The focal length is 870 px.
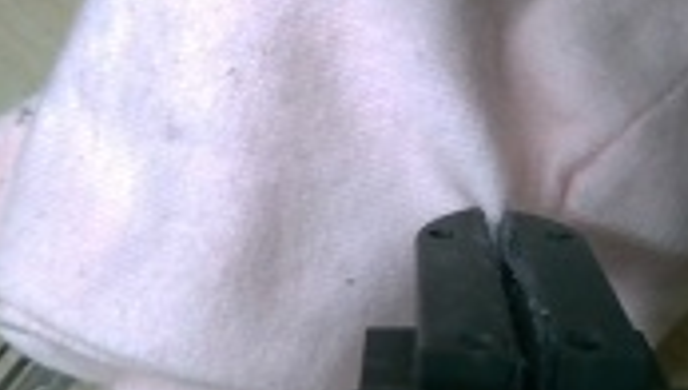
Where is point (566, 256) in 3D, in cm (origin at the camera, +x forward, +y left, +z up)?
(8.6, -2.3, -0.6)

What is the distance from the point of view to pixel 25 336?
0.350 ft

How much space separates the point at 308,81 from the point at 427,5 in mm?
16

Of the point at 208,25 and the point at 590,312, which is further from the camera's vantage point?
the point at 208,25

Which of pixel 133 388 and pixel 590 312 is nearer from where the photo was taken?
pixel 590 312

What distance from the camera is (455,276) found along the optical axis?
0.08 m

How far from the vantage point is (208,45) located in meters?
0.10

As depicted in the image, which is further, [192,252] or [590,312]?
[192,252]

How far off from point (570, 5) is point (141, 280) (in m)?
0.06

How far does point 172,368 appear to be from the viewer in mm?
98

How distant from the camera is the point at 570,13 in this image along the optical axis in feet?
0.32

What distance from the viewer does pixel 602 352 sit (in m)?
0.07

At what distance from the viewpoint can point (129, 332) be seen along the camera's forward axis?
98 mm

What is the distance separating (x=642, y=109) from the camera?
0.10 meters

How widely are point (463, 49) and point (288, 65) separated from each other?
0.76 inches

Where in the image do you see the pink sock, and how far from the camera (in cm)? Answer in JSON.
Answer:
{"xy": [371, 53], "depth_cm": 9.7}

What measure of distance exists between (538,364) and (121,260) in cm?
5.0

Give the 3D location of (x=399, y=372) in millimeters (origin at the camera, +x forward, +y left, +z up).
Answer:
(82, -5, -17)
